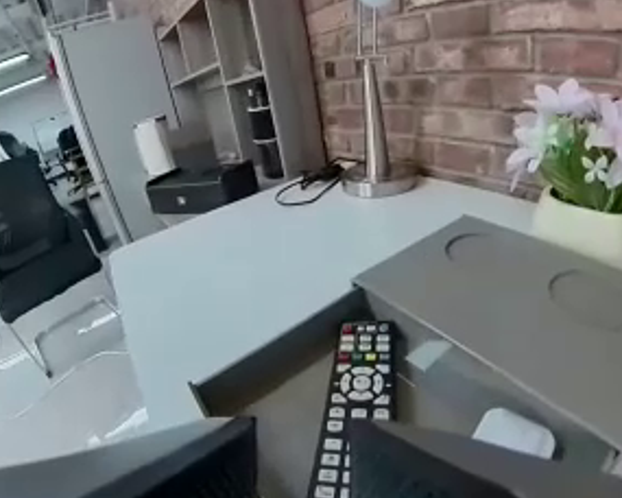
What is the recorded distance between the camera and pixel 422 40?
1.758ft

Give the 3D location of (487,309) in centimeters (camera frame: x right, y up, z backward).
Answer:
(13.8, -4.6, -24.0)

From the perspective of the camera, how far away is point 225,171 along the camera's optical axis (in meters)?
0.704

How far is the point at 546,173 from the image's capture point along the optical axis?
0.993 feet

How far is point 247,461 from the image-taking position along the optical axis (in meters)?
0.096

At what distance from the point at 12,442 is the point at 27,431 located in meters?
0.087

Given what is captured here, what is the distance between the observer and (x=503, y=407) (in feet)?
0.642

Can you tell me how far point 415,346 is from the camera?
0.868 feet

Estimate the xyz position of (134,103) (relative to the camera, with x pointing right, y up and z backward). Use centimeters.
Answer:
(-96.1, 80.5, -160.1)

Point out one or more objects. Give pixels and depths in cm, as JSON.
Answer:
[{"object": "long black remote control", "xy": [341, 424], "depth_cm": 19.8}]

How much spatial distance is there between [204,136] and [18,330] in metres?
1.877

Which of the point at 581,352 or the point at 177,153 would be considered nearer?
the point at 581,352

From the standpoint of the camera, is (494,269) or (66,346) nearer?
(494,269)

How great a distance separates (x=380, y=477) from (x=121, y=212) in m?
2.010

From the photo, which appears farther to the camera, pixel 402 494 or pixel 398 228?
pixel 398 228

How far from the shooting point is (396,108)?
652 millimetres

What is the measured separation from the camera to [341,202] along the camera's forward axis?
60.5cm

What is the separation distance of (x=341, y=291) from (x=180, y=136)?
1073 mm
